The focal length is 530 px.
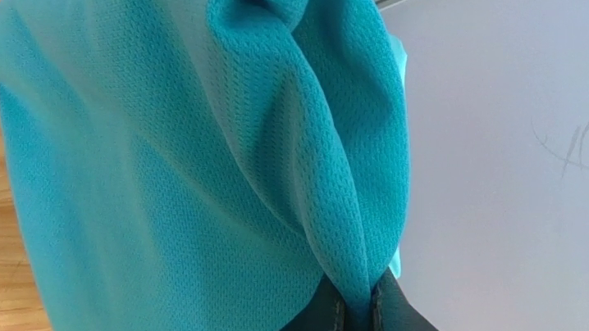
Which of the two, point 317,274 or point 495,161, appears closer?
point 317,274

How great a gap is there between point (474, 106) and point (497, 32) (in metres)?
0.070

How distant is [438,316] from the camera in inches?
20.10

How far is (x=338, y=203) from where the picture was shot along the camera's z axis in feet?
0.364

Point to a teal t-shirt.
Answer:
(192, 151)

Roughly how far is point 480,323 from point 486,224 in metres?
0.094

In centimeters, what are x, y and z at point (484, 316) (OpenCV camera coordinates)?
(17.9, 14.3, 47.3)

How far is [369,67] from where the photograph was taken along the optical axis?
0.399 feet

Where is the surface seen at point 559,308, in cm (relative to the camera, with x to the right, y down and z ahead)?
(22.7, 12.2, 42.1)

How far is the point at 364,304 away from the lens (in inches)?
4.12

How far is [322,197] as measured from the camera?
0.111 m

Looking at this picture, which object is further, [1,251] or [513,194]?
[513,194]

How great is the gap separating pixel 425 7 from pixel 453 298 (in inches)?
11.55

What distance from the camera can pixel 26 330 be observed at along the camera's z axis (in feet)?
1.106

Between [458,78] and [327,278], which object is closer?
[327,278]

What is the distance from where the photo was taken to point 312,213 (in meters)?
0.112

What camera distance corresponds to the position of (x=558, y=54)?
1.405ft

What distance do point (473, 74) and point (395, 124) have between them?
40.3 cm
